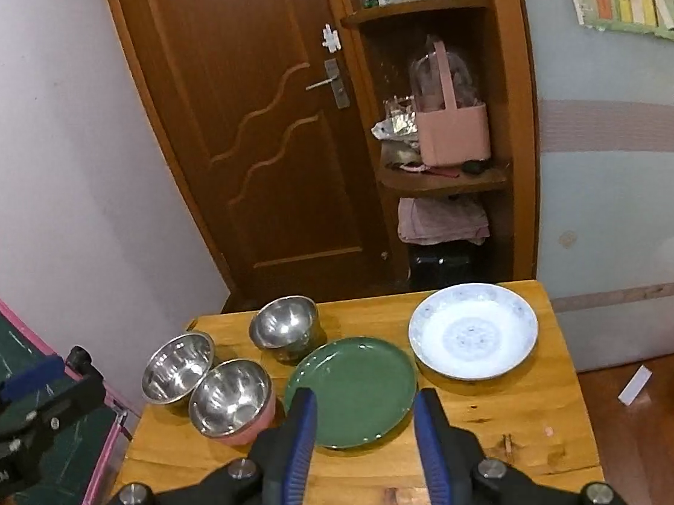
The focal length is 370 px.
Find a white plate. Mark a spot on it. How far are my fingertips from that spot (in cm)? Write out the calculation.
Where the fingertips would meet: pixel (367, 404), depth ≈ 12.9 cm
White plate: pixel (469, 332), depth ≈ 50.9 cm
Ahead = object depth - fingertip depth = 50.9 - 12.9 = 38.0 cm
Right of the fingertips ≈ 14.7 cm
Down from the fingertips ≈ 0.6 cm
Distance = √(ahead² + right² + down²) = √(38.0² + 14.7² + 0.6²) = 40.7 cm
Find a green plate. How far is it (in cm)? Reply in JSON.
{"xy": [361, 381], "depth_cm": 48.7}
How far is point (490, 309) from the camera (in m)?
0.527
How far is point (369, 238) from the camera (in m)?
1.594
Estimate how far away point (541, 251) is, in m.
0.823
